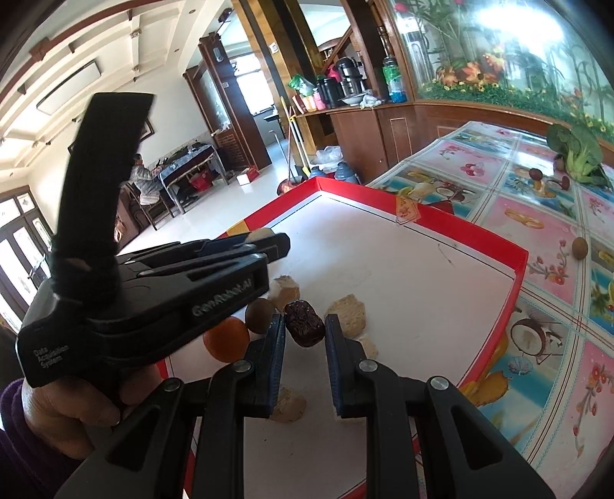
Seen from the camera, the point at <245, 152> lies at a depth of 3.3 m.
The scene depth at the point at <257, 169> is 3.3 m.
Depth-wise, of the point at <210, 93> and the point at <185, 285>, the nearer is the point at <185, 285>.
The nearer to the camera, of the point at <180, 251> and the point at <273, 122>, is the point at <180, 251>.
Measured in 3D, the distance from the point at <185, 285> to the point at <257, 169> is 3.5 m.
The segment joining the point at <273, 122> and the point at <180, 251> has a length of 4.6 m.
The point at <210, 93> lies at a distance from the point at <487, 290> of about 4.6 m.
